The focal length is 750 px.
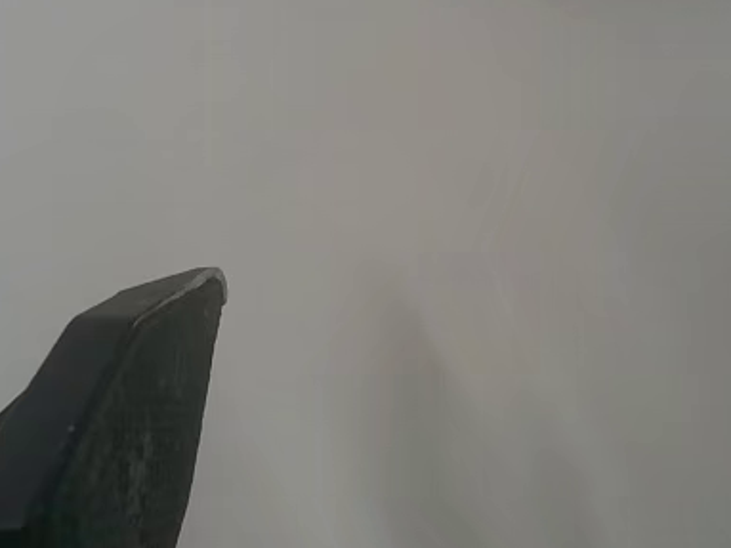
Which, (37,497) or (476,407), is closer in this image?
(37,497)

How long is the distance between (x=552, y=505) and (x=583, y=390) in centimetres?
2.4

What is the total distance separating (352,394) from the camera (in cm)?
16.6

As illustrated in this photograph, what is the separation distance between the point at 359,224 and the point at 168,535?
0.105 metres

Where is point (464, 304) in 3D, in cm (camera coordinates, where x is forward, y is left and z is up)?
(16.8, -2.2, -0.7)

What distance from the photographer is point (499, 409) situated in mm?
160

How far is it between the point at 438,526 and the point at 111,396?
103 mm

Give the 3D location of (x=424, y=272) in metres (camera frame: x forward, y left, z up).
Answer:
(0.172, -0.014, 0.001)

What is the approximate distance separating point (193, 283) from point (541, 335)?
9.3 centimetres

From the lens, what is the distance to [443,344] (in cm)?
16.6

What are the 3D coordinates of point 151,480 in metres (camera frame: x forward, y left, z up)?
(0.077, 0.021, -0.020)

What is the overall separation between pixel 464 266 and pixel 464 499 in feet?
0.164

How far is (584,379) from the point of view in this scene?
6.21 inches

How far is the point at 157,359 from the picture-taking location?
79 millimetres

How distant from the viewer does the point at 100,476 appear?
0.066 m

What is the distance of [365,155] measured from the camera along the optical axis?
182 millimetres

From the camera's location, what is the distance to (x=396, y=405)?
16.4 cm

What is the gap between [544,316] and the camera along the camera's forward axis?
164mm

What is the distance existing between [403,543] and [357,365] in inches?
1.48
